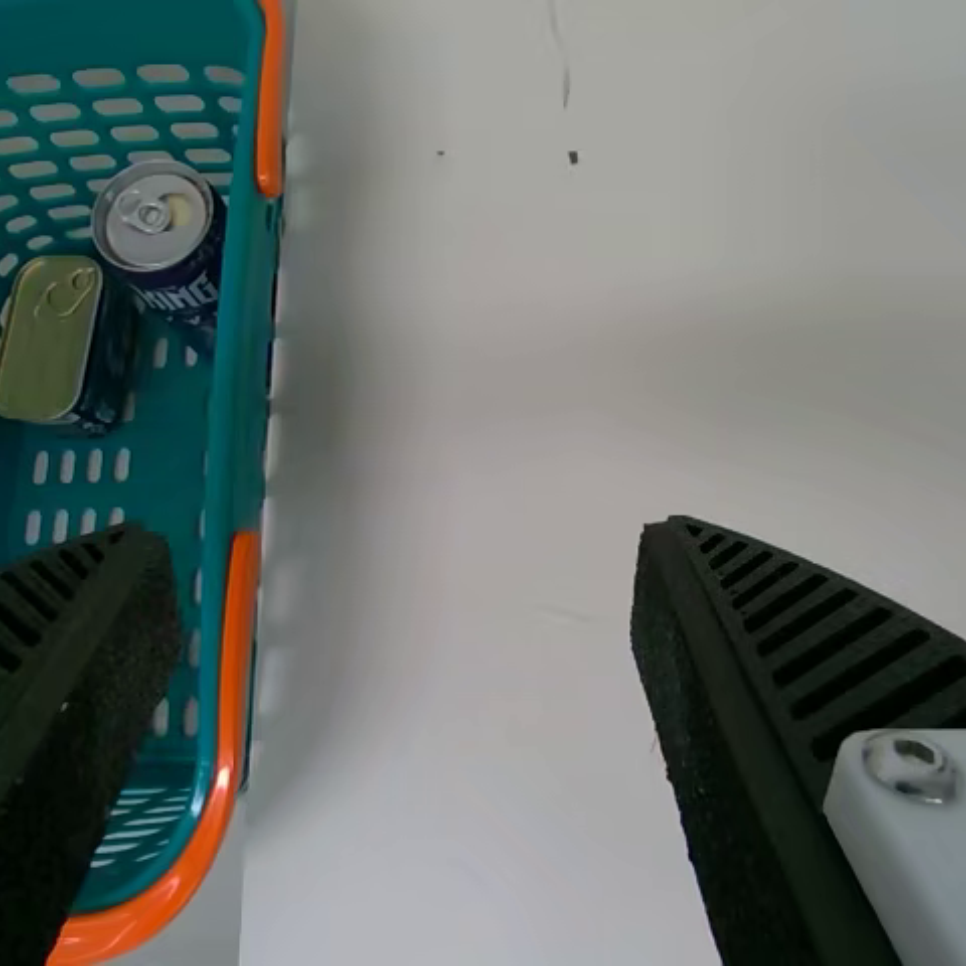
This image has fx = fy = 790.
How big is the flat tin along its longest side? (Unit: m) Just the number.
0.102
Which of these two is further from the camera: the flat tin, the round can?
flat tin
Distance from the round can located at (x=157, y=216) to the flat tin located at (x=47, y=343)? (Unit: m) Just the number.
0.156
